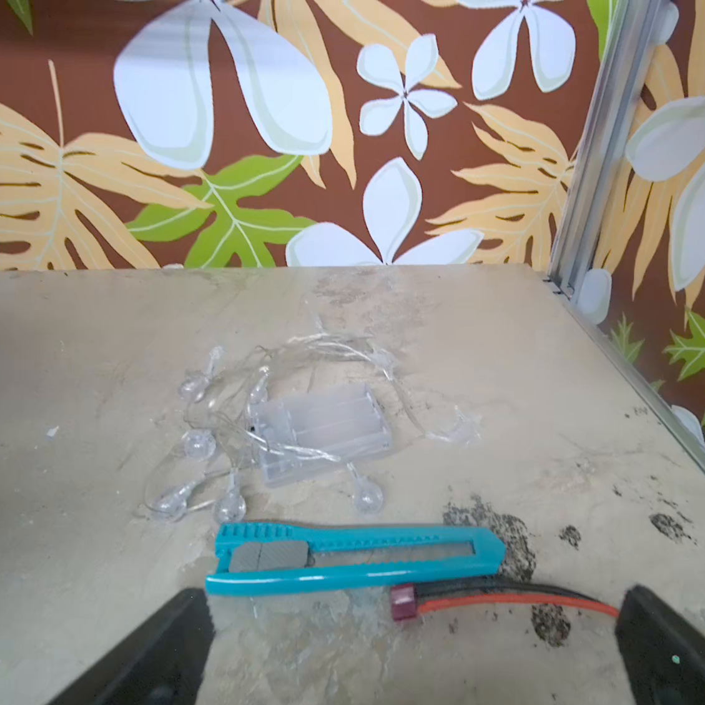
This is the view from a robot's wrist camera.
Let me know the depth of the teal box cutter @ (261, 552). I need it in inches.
around 7.8in
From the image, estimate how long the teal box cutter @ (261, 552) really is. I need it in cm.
around 13.8cm
